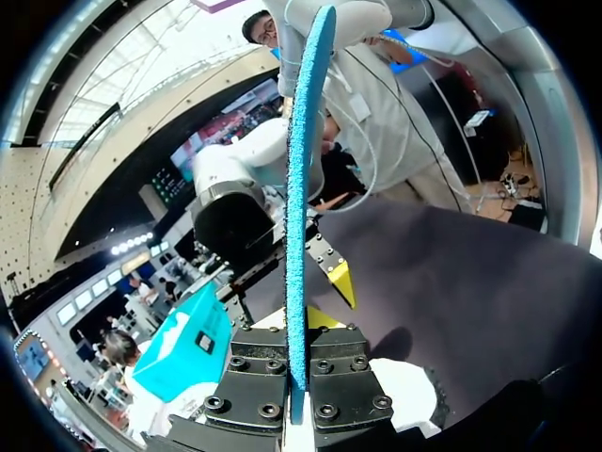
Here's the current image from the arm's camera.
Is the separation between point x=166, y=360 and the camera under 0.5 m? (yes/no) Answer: yes
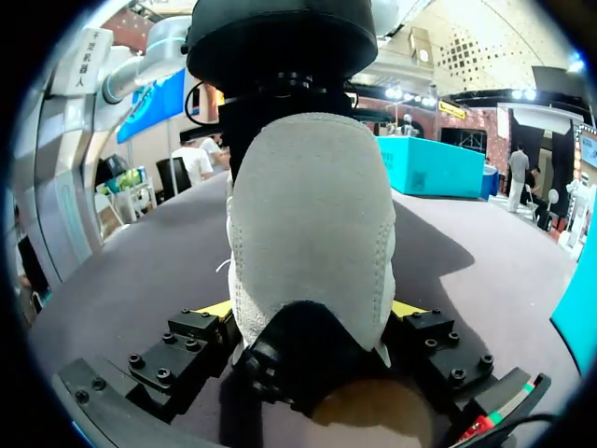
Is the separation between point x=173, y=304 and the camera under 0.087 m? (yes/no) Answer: no
